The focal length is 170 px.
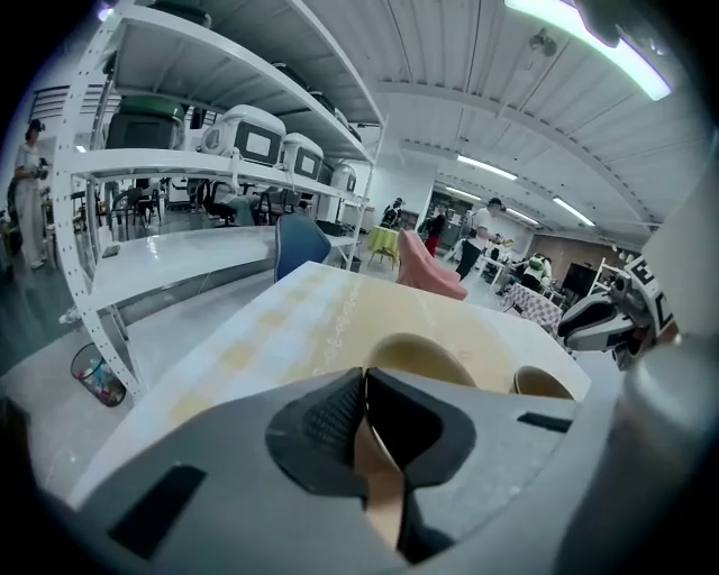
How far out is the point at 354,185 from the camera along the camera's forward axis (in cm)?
152.6

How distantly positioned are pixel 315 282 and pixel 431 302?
0.275 m

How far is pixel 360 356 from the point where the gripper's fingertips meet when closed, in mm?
96

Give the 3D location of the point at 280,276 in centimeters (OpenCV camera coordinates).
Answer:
(-42.9, -4.9, 84.9)

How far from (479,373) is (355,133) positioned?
1998 mm

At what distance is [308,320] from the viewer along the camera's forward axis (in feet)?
0.776

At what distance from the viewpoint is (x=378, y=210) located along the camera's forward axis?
510.2 centimetres

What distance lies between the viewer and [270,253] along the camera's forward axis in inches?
32.46

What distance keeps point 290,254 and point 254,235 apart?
42.4 cm

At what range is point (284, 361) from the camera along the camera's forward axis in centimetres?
16.5

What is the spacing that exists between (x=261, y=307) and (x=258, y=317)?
0.94 inches

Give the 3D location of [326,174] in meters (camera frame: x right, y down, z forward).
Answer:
(-0.271, -0.866, 1.165)

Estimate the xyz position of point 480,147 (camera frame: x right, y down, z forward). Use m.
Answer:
(2.407, -2.810, 2.437)

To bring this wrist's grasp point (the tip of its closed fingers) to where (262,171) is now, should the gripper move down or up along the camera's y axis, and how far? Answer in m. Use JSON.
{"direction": "up", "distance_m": 0.539}

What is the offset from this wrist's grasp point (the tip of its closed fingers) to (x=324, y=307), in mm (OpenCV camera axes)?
(-70, -18, 167)

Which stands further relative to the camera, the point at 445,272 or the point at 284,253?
the point at 445,272

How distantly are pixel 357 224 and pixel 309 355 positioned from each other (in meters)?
1.812

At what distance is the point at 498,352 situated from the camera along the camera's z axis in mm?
260

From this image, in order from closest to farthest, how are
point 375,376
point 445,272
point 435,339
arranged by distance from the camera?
1. point 375,376
2. point 435,339
3. point 445,272

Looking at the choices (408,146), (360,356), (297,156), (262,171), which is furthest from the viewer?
(408,146)

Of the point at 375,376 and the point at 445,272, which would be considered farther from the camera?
the point at 445,272

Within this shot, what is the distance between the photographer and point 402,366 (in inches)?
5.77

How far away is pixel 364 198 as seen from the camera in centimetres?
165.3

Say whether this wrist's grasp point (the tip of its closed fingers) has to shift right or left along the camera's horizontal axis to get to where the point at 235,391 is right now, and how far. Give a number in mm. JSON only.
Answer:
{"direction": "left", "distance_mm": 121}

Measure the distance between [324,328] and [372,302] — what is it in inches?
4.91

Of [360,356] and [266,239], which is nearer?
[360,356]

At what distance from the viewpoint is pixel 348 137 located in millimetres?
980
